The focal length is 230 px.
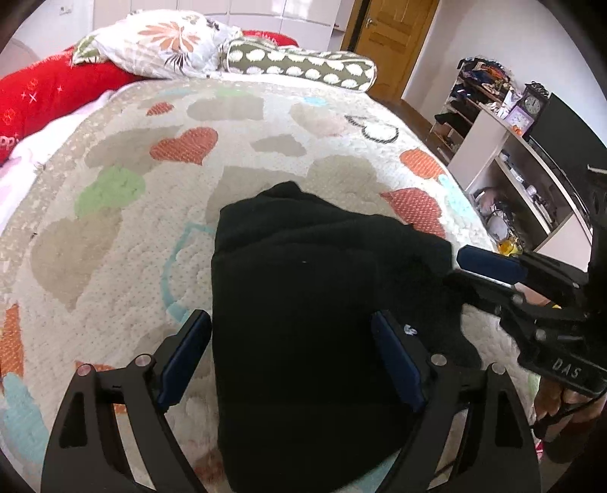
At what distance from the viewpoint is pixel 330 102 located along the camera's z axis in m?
0.42

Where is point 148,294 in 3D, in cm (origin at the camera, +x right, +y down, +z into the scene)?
(-10.6, 3.4, 14.7)

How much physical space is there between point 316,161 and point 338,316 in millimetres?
211

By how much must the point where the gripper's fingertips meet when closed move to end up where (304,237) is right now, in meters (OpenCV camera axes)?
(0.008, -0.041, 0.016)

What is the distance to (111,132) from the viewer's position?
0.827 ft

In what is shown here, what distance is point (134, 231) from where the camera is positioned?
174 mm

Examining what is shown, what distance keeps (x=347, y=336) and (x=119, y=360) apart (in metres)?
0.15

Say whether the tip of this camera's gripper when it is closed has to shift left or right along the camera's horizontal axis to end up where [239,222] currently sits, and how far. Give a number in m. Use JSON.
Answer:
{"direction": "left", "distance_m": 0.038}

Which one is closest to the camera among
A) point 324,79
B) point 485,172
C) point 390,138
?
point 390,138

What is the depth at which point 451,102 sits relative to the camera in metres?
1.42

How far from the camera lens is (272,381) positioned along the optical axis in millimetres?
93

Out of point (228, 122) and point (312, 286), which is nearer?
point (312, 286)

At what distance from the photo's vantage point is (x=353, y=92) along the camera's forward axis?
0.52 m

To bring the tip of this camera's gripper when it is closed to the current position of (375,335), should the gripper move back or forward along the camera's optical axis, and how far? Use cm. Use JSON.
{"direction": "back", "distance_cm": 2.8}

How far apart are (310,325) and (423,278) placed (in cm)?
9.0

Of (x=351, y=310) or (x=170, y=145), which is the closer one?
(x=351, y=310)

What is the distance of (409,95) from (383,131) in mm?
2930

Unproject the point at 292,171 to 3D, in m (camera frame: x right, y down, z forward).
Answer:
(0.001, -0.086, 0.252)

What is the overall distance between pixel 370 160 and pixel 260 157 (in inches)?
5.77

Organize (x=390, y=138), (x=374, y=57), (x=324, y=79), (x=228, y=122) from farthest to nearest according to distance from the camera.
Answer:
(x=374, y=57) > (x=324, y=79) > (x=390, y=138) > (x=228, y=122)

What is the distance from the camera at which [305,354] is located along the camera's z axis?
0.10 metres

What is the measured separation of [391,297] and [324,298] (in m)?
0.05

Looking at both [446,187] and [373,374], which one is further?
[446,187]

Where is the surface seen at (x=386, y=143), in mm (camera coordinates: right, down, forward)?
(156, -174, 338)

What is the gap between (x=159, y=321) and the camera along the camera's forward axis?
0.453 ft

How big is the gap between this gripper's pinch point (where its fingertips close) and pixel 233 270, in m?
0.04

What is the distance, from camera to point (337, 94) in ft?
1.55
